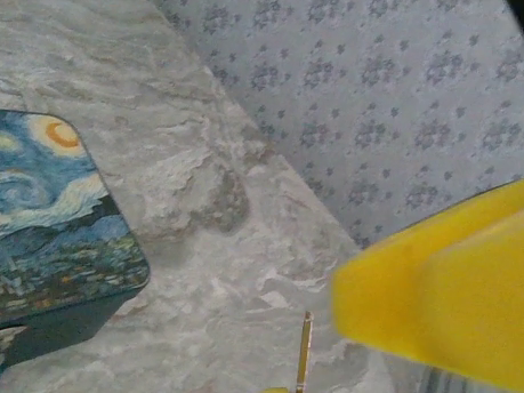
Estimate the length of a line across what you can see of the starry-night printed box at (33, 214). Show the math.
True span ≈ 14.4 cm
Edges: (33, 114), (33, 357)
Apparent span = 357 - 114 = 243 px
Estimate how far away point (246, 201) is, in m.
0.515
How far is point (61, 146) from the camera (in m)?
0.271
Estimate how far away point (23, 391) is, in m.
0.252
